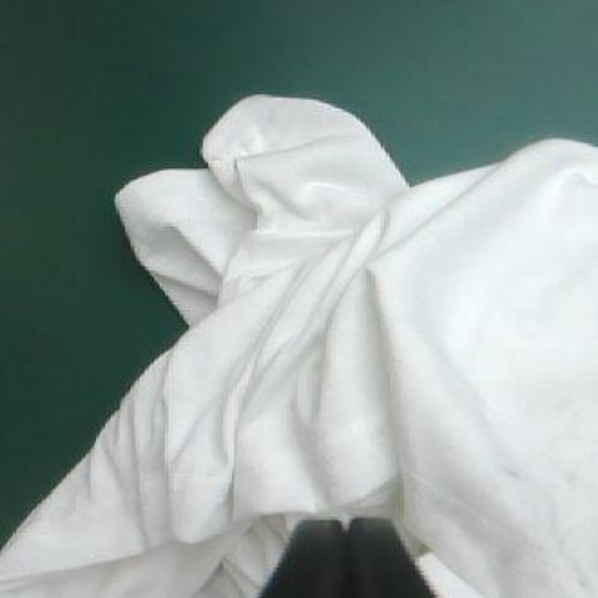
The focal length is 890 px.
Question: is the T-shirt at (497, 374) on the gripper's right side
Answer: yep

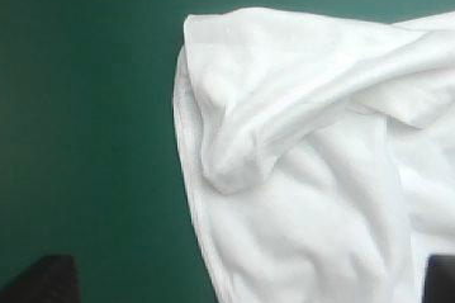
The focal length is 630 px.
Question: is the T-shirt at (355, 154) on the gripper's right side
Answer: yep

